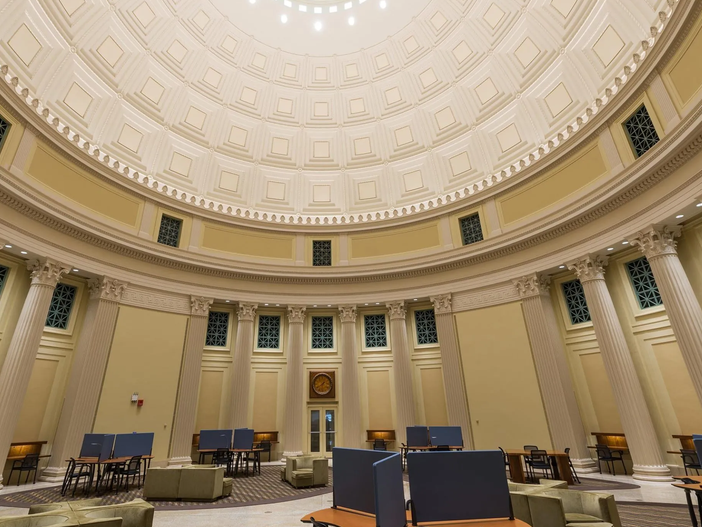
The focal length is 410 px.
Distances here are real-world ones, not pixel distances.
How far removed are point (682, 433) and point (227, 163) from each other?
21.2 m

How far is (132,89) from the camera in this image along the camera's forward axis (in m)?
17.8

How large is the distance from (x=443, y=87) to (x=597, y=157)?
8.79 m

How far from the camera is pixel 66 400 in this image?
47.4 feet

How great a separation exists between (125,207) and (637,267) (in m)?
20.0

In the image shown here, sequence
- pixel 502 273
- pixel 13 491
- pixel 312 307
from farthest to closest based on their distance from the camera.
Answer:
pixel 312 307 → pixel 502 273 → pixel 13 491

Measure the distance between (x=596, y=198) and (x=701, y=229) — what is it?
9.62ft

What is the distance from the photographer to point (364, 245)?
851 inches

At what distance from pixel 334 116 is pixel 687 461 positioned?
20.2 m

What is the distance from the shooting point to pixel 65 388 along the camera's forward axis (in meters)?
14.9

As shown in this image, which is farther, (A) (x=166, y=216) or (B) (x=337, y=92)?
(B) (x=337, y=92)

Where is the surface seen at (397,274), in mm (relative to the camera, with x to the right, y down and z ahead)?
(2187, 460, 20349)

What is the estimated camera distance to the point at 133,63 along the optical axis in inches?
694

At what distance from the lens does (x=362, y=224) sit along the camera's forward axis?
2160 centimetres

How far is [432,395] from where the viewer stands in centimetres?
1944

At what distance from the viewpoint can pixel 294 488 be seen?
1248 centimetres

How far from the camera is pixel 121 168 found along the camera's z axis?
56.4ft

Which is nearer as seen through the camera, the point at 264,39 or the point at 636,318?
the point at 636,318

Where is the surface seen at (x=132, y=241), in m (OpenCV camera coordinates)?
(-9.08, -0.96, 16.55)

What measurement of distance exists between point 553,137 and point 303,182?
12.5m

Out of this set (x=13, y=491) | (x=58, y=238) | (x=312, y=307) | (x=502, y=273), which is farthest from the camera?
(x=312, y=307)

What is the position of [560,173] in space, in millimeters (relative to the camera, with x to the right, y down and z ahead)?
(8291, -3655, 16809)

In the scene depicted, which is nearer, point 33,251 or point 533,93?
point 33,251
